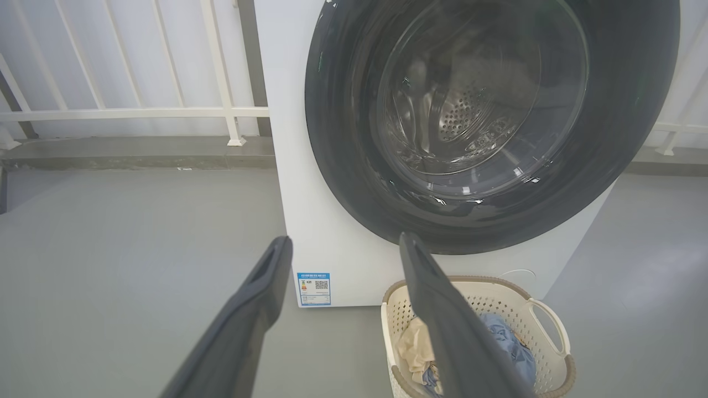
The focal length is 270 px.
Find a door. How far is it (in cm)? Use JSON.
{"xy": [343, 166], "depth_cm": 38.8}
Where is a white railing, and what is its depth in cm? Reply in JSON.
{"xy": [139, 112], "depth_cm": 100.3}
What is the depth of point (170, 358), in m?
0.49
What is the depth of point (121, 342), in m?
0.52
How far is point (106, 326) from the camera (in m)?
0.54
